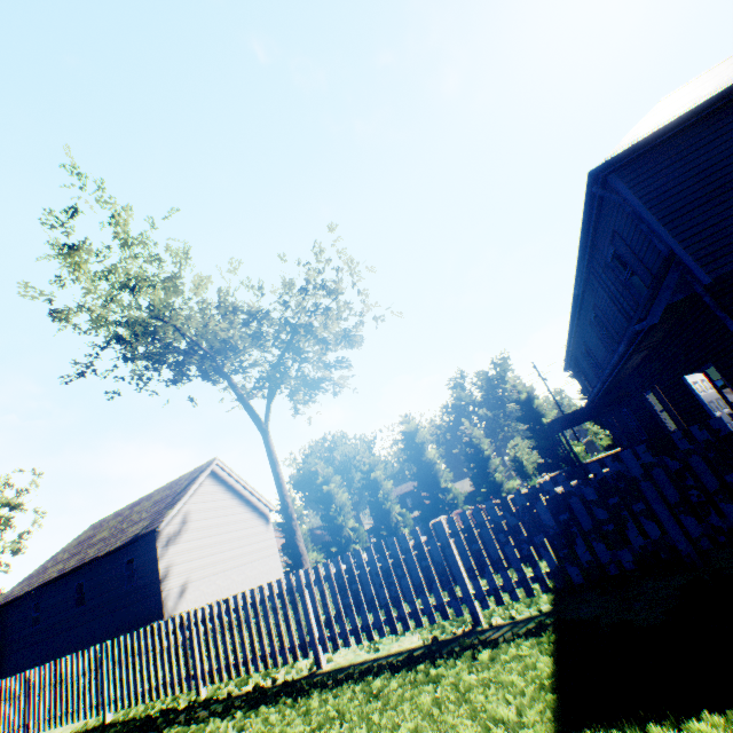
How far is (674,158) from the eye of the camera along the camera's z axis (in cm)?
798

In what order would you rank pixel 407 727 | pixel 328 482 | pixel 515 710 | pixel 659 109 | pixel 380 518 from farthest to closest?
pixel 328 482 > pixel 380 518 > pixel 659 109 > pixel 407 727 > pixel 515 710

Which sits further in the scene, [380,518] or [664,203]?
[380,518]

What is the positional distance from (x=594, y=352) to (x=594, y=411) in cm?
415

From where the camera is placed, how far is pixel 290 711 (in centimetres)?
437

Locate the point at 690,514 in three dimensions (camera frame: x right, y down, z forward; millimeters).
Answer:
(3755, 1722, 4254)

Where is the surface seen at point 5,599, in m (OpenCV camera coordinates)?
(-26.84, 17.31, 27.22)

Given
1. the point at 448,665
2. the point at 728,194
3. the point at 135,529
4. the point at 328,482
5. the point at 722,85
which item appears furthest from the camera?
the point at 328,482

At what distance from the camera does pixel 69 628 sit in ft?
76.6

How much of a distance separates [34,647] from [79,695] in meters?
25.9

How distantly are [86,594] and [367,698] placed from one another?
1126 inches

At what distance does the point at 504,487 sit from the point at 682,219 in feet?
93.8

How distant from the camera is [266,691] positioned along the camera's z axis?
544cm

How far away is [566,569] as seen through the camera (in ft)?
15.3

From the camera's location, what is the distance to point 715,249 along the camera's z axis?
7.29 m

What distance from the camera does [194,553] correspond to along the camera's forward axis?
76.6ft

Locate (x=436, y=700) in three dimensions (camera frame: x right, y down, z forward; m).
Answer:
(0.64, 3.03, 3.33)

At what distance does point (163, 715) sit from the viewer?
6344mm

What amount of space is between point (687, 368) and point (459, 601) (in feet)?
29.8

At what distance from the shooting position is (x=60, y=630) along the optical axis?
77.7 ft

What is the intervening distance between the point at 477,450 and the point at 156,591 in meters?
25.9

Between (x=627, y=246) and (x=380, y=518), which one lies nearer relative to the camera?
(x=627, y=246)

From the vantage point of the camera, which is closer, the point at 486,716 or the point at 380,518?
the point at 486,716
